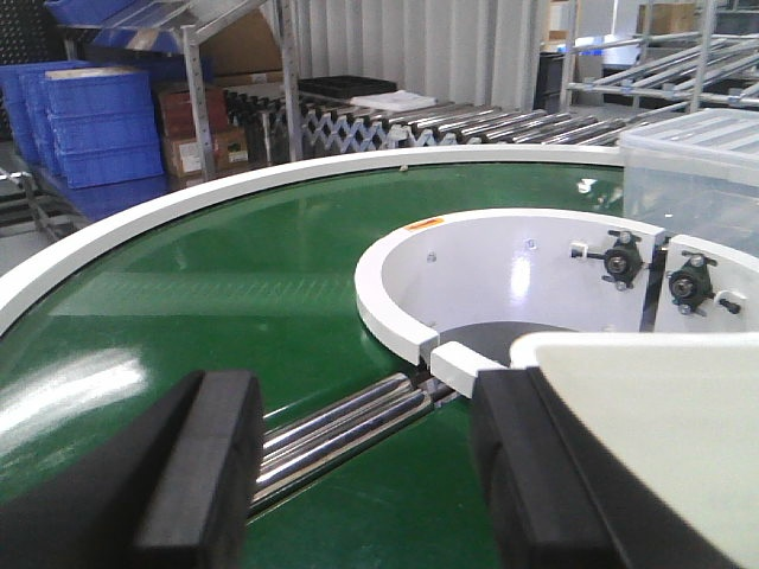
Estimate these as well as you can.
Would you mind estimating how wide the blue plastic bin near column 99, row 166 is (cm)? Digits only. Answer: 15.8
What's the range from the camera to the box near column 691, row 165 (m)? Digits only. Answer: 1.015
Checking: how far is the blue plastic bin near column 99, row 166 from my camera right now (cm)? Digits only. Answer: 292.2
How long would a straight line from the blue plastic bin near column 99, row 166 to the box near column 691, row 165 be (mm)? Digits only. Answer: 2691
